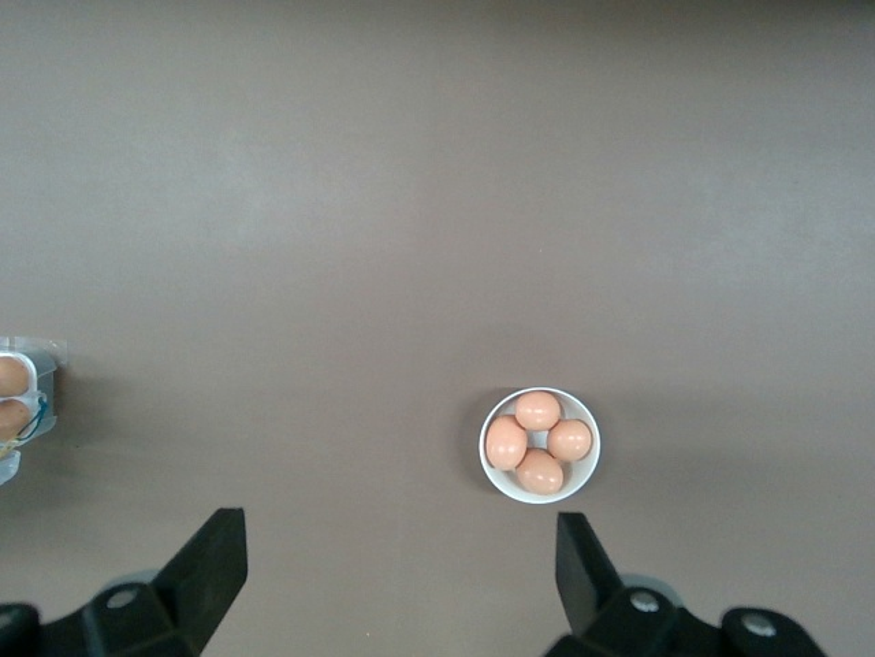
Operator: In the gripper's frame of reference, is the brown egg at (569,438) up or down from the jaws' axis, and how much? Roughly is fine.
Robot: 0.09 m down.
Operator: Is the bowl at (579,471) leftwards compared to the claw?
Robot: No.
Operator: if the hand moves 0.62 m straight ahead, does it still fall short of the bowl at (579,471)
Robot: No.
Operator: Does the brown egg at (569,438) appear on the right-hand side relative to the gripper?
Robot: Yes.
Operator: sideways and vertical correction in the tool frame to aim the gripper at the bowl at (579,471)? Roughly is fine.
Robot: 0.15 m right; 0.12 m down.
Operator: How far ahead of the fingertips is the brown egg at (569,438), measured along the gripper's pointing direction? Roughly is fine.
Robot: About 0.35 m.
